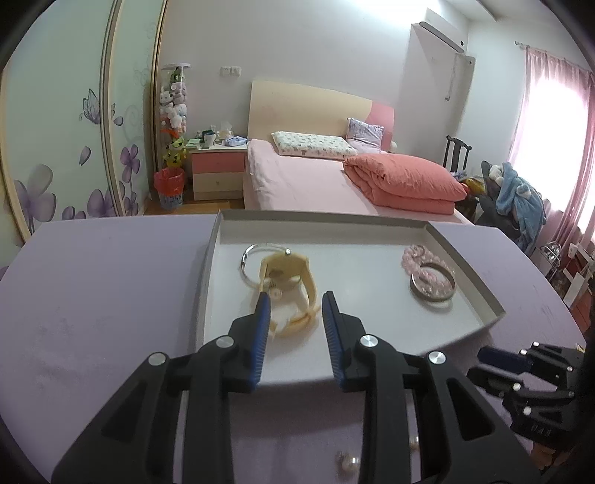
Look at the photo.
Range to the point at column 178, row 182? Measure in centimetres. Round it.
158 cm.
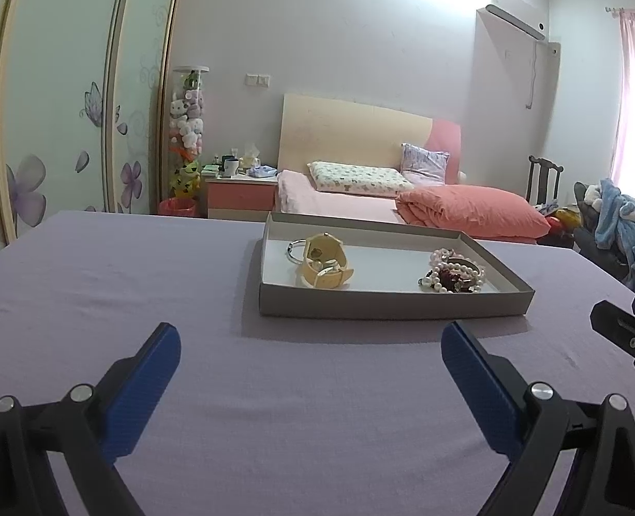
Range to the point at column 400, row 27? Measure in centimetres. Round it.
192 cm.
